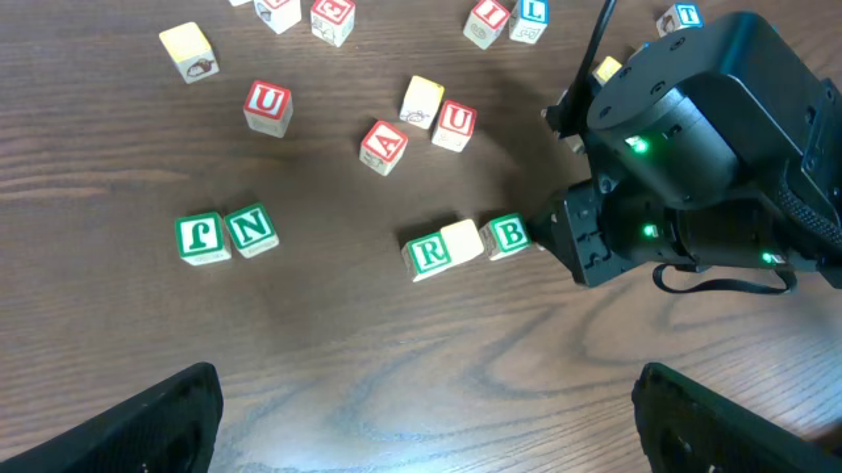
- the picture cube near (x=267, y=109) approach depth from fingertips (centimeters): 28
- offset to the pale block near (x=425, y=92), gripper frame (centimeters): right by 0; up by 2; forward by 32
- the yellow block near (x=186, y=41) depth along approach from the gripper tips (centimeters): 31
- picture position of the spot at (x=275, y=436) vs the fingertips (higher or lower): lower
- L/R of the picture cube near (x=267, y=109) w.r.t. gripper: left
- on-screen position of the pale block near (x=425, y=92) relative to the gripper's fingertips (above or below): above
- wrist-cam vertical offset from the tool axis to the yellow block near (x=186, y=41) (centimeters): up by 6
